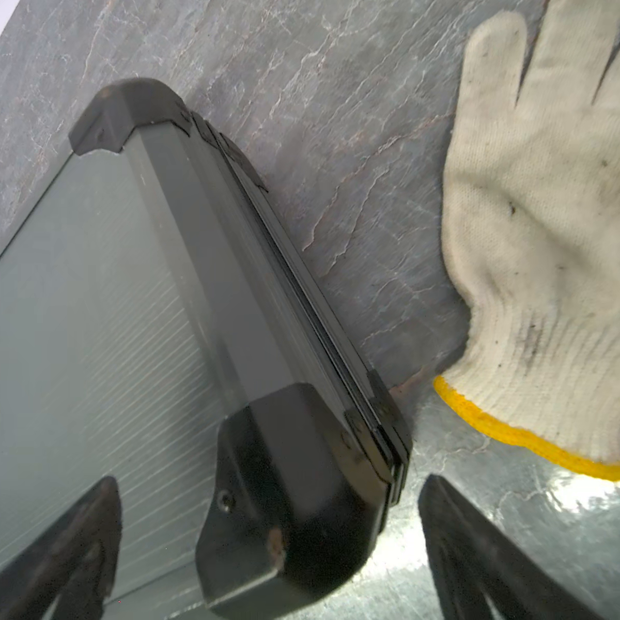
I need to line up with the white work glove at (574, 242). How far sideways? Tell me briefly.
Roughly 13.0cm right.
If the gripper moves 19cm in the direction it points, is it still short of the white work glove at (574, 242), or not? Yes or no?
no
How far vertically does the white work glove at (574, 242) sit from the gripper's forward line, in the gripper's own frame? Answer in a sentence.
That's 4.3cm up, gripper frame.
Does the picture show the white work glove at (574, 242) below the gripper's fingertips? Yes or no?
No.
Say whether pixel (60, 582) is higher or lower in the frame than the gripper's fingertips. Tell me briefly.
In the frame, pixel (60, 582) appears lower than the gripper's fingertips.
